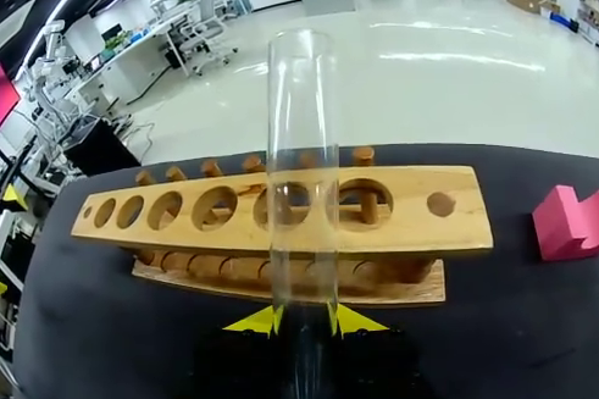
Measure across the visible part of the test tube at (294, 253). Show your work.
Physical span: about 2.1 cm
Endpoints: (271, 253), (336, 253)
Apparent span = 336 - 271 = 65 px
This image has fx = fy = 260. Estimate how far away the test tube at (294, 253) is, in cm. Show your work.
Depth = focal length * physical span / apparent span = 260 * 2.1 / 65 = 8.4 cm
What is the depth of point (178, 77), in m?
2.611
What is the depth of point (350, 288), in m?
0.143
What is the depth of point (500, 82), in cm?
146.1
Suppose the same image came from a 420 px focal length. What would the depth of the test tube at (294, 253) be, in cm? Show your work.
Depth = focal length * physical span / apparent span = 420 * 2.1 / 65 = 13.6 cm
